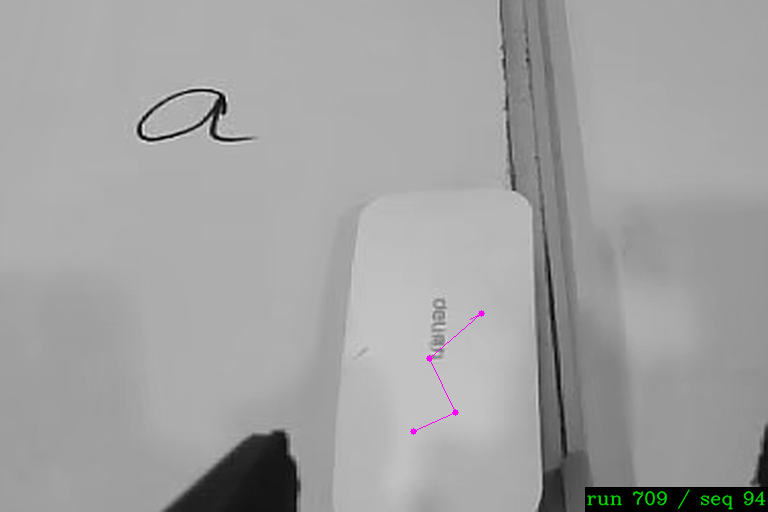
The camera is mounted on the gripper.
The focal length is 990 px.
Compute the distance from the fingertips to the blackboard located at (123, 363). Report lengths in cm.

26.9

